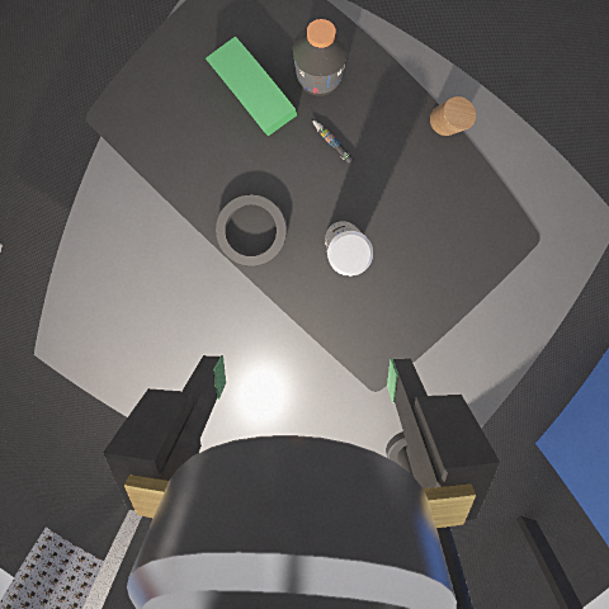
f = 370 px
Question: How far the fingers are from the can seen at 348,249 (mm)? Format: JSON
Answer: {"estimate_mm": 258}

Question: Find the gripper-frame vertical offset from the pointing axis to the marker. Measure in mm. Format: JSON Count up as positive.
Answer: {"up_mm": 146}

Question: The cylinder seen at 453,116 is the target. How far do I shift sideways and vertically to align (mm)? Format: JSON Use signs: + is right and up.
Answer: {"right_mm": 186, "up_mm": 188}

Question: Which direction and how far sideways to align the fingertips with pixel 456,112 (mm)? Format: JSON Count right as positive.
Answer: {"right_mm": 190}

